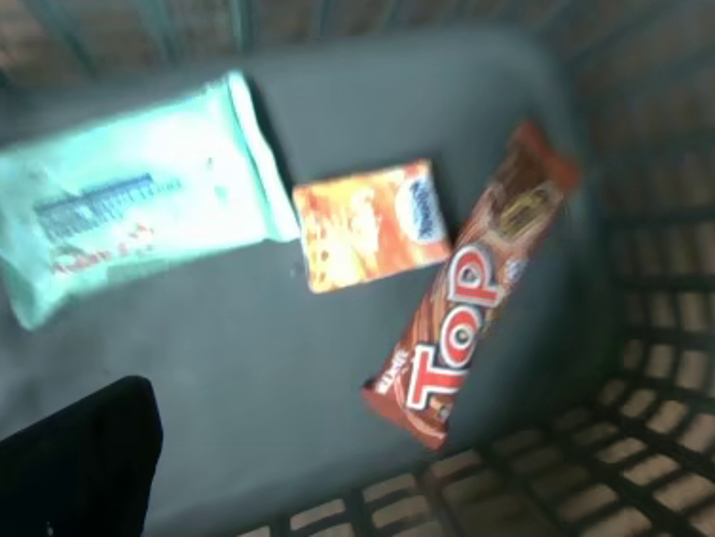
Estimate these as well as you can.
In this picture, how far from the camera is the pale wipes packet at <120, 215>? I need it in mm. 283 mm
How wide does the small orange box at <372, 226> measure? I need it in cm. 7.2 cm
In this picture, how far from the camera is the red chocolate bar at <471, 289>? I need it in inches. 13.3 in
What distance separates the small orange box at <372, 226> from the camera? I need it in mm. 311 mm
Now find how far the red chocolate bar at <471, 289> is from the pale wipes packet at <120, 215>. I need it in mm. 178 mm
